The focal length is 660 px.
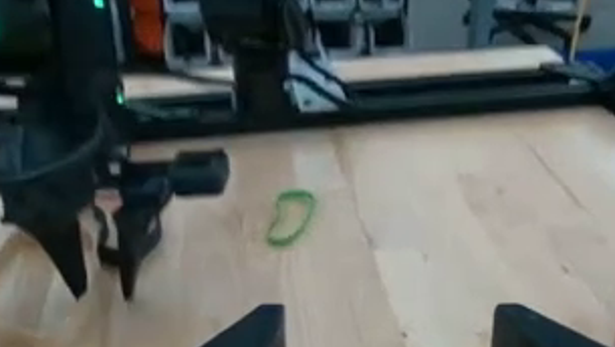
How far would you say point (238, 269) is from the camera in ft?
1.534

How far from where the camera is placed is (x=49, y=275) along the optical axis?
1.533 feet

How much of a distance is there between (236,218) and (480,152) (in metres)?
0.242

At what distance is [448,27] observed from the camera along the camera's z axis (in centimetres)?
327.5

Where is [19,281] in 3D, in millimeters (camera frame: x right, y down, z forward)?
(-205, 77, 463)

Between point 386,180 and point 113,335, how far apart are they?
0.872ft

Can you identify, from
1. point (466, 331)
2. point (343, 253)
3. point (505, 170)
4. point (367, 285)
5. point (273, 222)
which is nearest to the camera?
point (466, 331)

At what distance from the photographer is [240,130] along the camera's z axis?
2.130 ft

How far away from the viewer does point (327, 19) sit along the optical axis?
7.328 ft

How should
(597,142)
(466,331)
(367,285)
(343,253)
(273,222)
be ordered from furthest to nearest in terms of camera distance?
(597,142) → (273,222) → (343,253) → (367,285) → (466,331)

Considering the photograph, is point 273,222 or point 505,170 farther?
point 505,170

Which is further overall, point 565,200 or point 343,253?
point 565,200

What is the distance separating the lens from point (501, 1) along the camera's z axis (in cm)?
332.8

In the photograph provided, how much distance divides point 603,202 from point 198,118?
37.6 centimetres

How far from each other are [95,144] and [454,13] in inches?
130.98

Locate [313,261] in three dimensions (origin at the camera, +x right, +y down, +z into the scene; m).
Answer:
(0.005, 0.064, 0.474)

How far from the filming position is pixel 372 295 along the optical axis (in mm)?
439

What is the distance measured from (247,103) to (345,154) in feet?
0.363

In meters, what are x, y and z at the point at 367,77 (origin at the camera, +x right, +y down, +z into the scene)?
(0.069, -0.107, 0.741)

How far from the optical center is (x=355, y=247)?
48.8 cm

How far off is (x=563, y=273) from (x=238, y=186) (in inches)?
10.76

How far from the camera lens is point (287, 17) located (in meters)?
0.606

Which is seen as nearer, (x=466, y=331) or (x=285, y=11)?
(x=466, y=331)
